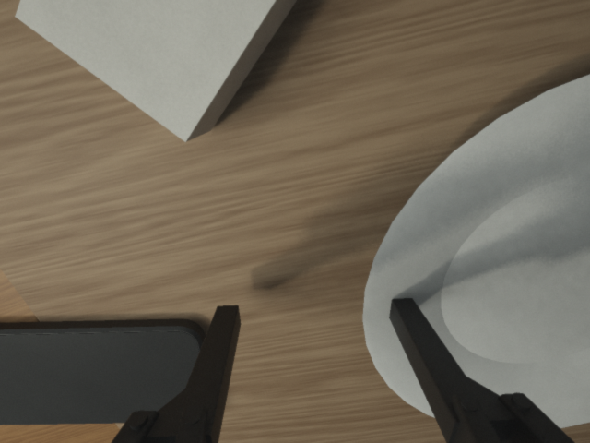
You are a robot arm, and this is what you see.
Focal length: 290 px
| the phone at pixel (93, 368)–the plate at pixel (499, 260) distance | 209 mm |
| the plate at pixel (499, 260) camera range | 131 mm |
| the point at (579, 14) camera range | 97 mm |
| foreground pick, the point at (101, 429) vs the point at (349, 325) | the point at (349, 325) |
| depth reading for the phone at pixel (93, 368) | 154 mm |
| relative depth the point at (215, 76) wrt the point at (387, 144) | -35 mm |
